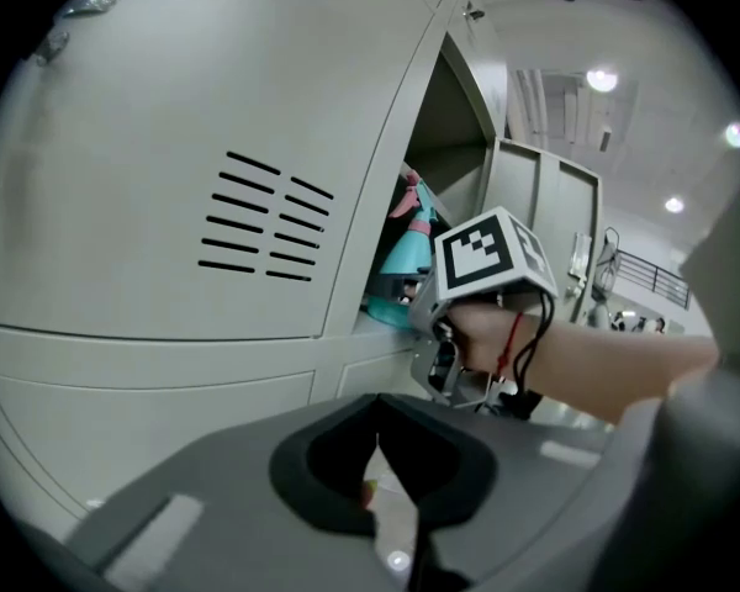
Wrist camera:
Pick the farther one: the bottle at <405, 252> or pixel <281, 183>.
the bottle at <405, 252>

I'd like the distance from the camera to pixel <505, 178>. Use cm.
29.3 cm

camera to pixel <402, 318> distance pls
Use cm.
22.8 cm

